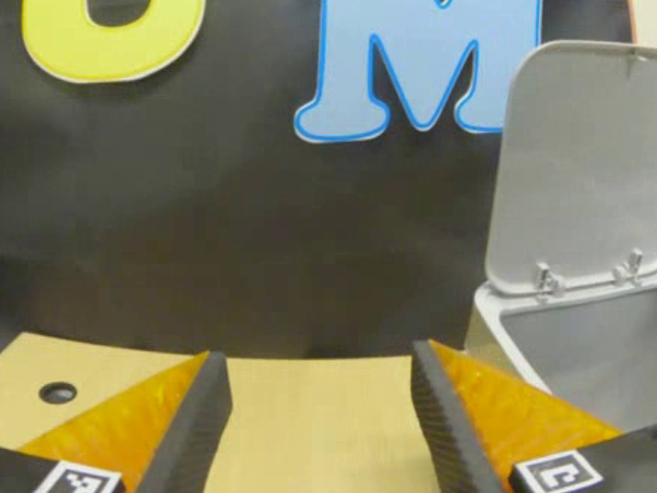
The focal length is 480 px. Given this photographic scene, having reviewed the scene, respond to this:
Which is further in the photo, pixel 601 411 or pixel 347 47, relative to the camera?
pixel 347 47

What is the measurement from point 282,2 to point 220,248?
1.331 ft

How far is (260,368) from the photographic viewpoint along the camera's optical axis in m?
0.711

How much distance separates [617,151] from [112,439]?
36.8cm

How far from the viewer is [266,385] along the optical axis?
0.669 meters

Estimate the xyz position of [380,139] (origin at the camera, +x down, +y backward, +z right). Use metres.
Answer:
(-0.165, -0.630, 0.072)

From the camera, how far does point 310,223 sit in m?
0.666

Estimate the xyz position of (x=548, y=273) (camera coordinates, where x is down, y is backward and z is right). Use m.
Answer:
(0.033, -0.355, 0.176)

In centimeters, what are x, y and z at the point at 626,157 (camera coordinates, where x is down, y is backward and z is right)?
(-6.5, -31.2, 23.4)

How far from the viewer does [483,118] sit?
62.8 centimetres

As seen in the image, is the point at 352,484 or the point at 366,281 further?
the point at 366,281

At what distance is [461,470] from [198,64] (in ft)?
2.046

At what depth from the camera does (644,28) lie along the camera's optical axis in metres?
0.594

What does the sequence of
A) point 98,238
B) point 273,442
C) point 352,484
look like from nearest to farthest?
point 352,484 < point 273,442 < point 98,238

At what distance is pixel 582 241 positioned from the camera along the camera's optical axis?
346mm

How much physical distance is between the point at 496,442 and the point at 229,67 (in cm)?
60.8

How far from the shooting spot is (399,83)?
59.9cm

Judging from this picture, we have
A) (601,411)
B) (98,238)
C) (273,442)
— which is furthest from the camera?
(98,238)

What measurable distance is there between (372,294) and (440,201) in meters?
0.187

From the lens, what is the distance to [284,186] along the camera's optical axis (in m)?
0.644

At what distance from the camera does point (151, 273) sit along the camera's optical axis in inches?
26.74

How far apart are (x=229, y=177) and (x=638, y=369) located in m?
0.565

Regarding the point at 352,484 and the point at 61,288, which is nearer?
the point at 352,484
